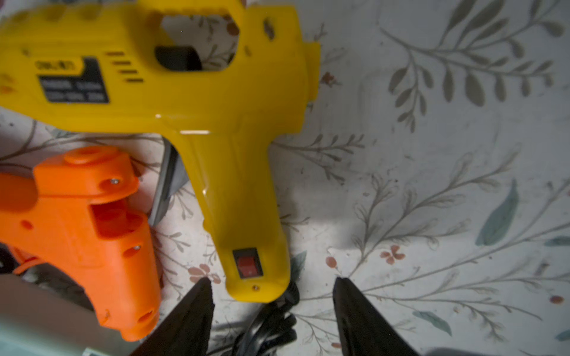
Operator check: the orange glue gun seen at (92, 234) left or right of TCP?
left
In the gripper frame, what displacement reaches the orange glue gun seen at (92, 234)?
8.3 cm left, 2.5 cm up, 0.6 cm forward
